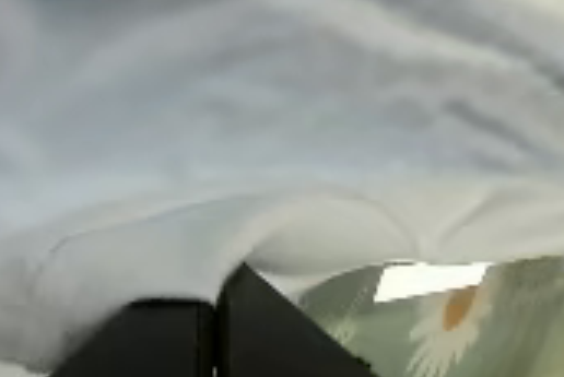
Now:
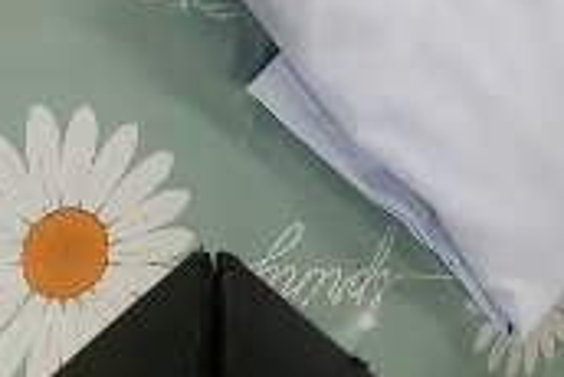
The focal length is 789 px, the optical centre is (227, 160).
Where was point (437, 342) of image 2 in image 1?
[383, 366]
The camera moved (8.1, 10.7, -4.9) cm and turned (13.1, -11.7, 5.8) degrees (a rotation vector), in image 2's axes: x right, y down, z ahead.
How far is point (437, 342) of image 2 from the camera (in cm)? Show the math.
Match in image 1: (383, 366)
Lens distortion: small
With the camera's turn undone = (383, 366) rotated by (-13.1, 11.7, -5.8) degrees = (619, 569)
Parallax in y = 569 − 342 = 227 px
Pixels from centre = 569 − 160 = 409 px
Depth = (focal length × move down − pixels from centre × move ahead) / parallax = (789 × 10.7 − 409 × (-4.9)) / 227 = (8442.3 − (-2004.1)) / 227 = 10446.4 / 227 = 46.0 cm
